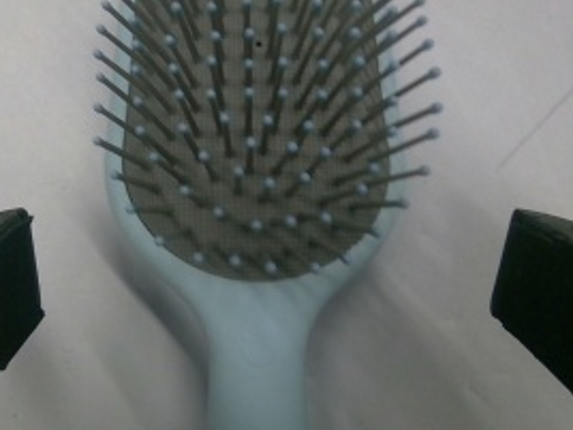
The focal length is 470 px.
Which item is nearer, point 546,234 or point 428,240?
point 546,234

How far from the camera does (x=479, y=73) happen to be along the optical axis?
143 millimetres

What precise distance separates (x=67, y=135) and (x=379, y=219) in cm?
8.5

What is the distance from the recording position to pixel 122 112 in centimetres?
9.1

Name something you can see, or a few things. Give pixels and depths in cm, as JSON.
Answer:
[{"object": "handle", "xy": [259, 384], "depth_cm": 9.4}]

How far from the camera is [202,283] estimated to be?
9.6cm

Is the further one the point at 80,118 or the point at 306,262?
the point at 80,118

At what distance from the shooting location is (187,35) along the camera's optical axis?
0.089 metres

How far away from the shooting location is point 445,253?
0.417 feet

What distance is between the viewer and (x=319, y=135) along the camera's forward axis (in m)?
0.103

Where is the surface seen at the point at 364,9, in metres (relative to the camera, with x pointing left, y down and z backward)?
(-0.016, -0.042, -0.097)

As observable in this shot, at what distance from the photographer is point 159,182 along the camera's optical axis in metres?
0.097

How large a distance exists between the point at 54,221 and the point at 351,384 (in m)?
0.086

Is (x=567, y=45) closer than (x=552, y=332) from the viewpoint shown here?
No

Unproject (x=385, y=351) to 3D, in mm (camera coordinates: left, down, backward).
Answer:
(-24, 34, -118)

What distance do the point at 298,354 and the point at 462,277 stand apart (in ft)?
0.174

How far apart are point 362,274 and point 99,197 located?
0.235ft

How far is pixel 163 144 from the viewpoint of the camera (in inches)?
3.88
